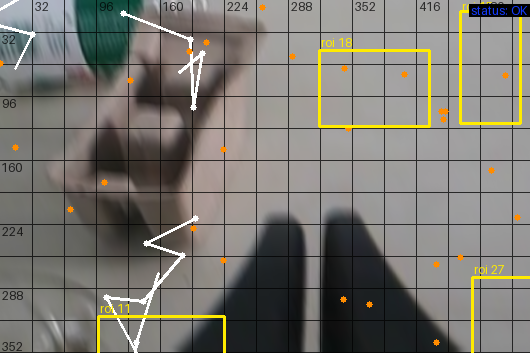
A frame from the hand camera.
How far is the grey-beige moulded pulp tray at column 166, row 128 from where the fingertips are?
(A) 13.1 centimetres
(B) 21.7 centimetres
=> (B)
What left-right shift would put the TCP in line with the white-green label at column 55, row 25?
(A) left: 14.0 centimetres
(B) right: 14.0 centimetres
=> (A)
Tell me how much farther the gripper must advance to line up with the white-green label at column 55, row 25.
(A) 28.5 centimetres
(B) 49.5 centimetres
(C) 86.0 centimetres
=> (A)
